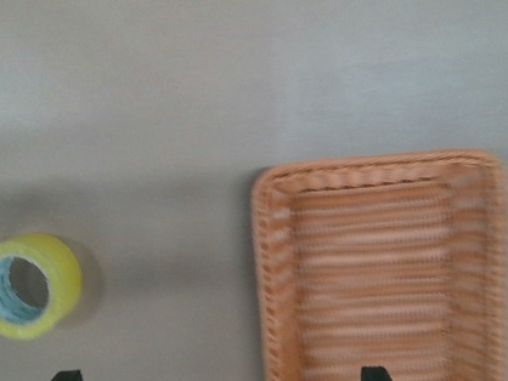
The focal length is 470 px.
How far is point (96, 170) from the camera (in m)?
0.530
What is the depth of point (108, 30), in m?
0.507
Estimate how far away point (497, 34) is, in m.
0.485
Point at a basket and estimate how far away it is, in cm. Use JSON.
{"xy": [379, 251], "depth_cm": 52.4}
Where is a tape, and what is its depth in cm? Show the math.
Position in the image: (26, 277)
Opposite edges: (5, 242), (48, 329)
Apparent size = √((48 - 5)² + (329 - 242)²) = 97 px
Real size ≈ 10.5 cm
Distance from the camera = focal length · real size / apparent size = 470 · 10.5 / 97 = 50.9 cm
